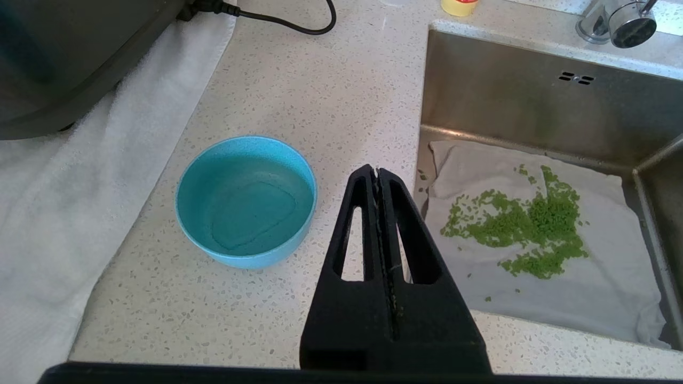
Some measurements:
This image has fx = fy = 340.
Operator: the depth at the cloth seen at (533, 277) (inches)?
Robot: around 21 in
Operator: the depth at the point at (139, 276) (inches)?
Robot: around 12 in
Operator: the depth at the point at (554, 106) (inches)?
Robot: around 23 in
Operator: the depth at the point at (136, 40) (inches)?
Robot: around 13 in
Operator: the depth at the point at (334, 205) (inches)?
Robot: around 13 in
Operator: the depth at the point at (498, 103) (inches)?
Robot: around 23 in
